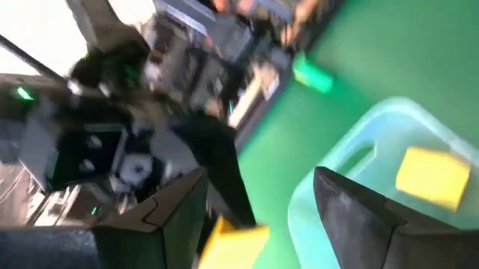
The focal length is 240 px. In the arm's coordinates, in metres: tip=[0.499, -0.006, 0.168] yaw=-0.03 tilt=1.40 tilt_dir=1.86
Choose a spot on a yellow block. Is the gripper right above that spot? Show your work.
Yellow block: pixel (432, 174)
Where the gripper would land: right of the picture
Offset right in the picture ≈ 0.019 m (measured parallel to the ground, though from here the point appears left of the landing spot)
Offset up in the picture ≈ 0.045 m
Picture right, in the arm's axes = (cos(yaw), sin(yaw)) = (cos(-0.03), sin(-0.03)) = (1.000, -0.030)
Picture up, in the arm's axes = (-sin(yaw), cos(yaw)) = (0.030, 1.000)
Move = offset right × picture right + offset up × picture up = 0.019 × (1.000, -0.030) + 0.045 × (0.030, 1.000) = (0.020, 0.044) m
Target = tip + move = (0.499, -0.006) + (0.020, 0.044) = (0.519, 0.038) m
Distance to move = √(0.020² + 0.044²) = 0.048 m
Lined up (within 0.02 m)? 0.048 ≥ 0.02, so no
